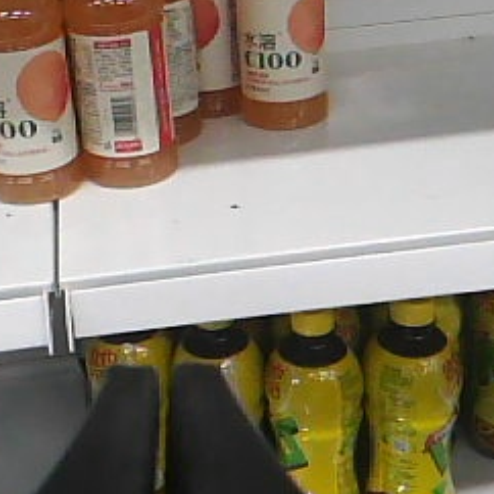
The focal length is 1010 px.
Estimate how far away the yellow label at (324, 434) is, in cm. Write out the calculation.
Physical size ≈ 5.5 cm
Edge pixels: (276, 434), (356, 434)
Apparent size = 356 − 276 = 80 px
Distance = focal length × physical size ÷ apparent size = 1010 × 5.5 ÷ 80 = 69.4 cm
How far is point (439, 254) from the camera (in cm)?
56.6
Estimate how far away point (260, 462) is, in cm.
9.3
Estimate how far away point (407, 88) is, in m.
0.783
